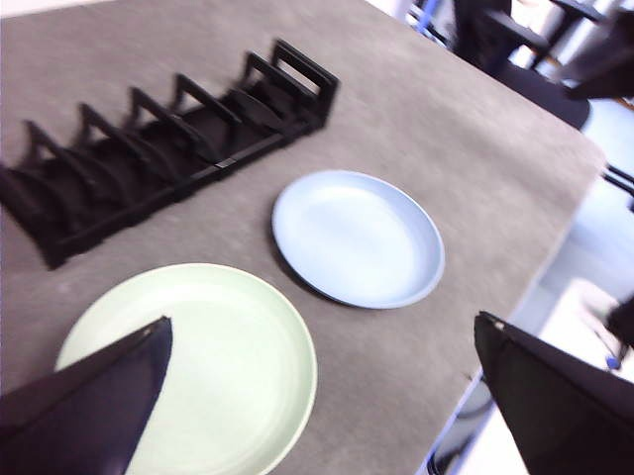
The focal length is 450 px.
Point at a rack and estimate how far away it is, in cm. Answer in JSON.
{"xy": [163, 139], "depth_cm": 53.4}
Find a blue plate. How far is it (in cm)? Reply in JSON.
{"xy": [357, 238], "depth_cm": 53.2}
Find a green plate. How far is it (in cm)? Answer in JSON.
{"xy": [199, 367], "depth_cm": 38.6}
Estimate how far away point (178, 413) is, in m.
0.359
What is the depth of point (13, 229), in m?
0.432
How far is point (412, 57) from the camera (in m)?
0.878
